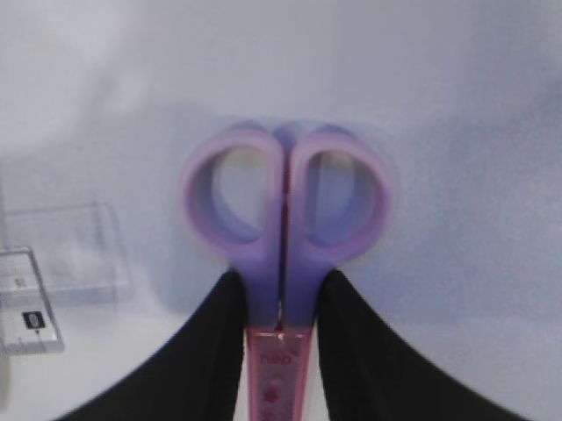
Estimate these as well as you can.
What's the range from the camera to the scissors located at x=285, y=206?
That's 10.9 cm.

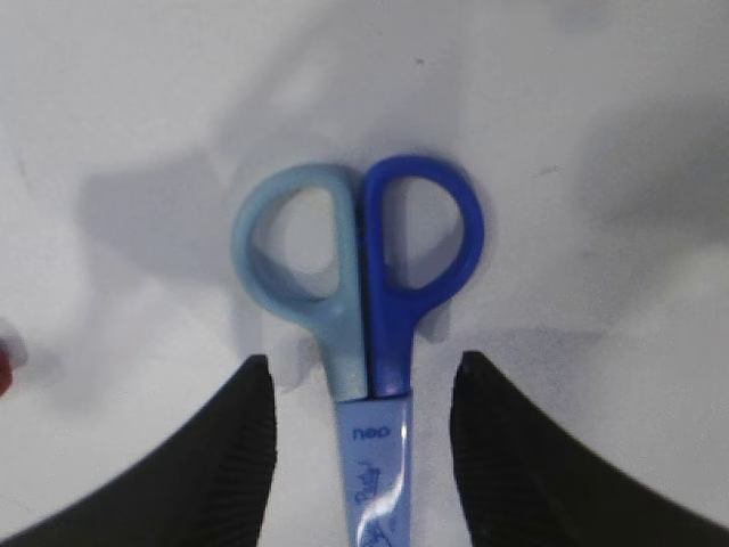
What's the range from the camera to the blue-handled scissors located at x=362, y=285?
That's 11.9 cm.

